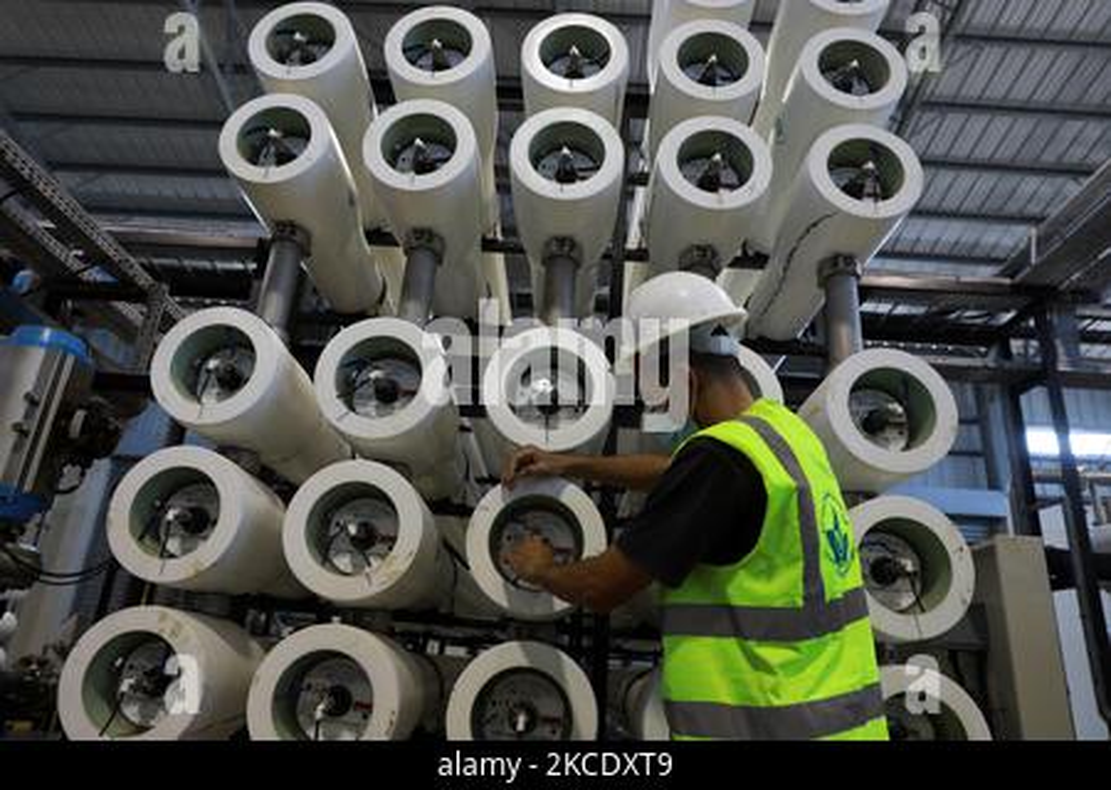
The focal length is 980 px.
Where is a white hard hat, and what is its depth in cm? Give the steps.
Position in the image: (682, 312)
Endpoints: (625, 312), (744, 312)
Size in pixels = 744 - 625 = 119 px
Physical size ≈ 26.2 cm
Distance = focal length × physical size / size in pixels = 980 × 26.2 / 119 = 215.8 cm
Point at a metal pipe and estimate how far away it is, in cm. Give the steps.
Position in the image: (282, 277)
Endpoints: (275, 329), (292, 225)
Size in pixels = √((292 - 275)² + (329 - 225)²) = 105 px
Physical size ≈ 30.3 cm
Distance = focal length × physical size / size in pixels = 980 × 30.3 / 105 = 282.8 cm
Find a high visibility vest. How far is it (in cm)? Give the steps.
Position in the image: (776, 608)
Endpoints: (766, 739), (788, 411)
Size in pixels = √((788 - 766)² + (739 - 411)²) = 329 px
Physical size ≈ 61.9 cm
Distance = focal length × physical size / size in pixels = 980 × 61.9 / 329 = 184.4 cm
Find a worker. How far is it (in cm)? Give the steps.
Position in the image: (732, 551)
Endpoints: (633, 295), (801, 739)
Size in pixels = √((801 - 633)² + (739 - 295)²) = 475 px
Physical size ≈ 89.4 cm
Distance = focal length × physical size / size in pixels = 980 × 89.4 / 475 = 184.4 cm
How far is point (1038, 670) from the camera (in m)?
2.726
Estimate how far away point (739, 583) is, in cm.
185.2
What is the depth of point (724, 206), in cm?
263.0
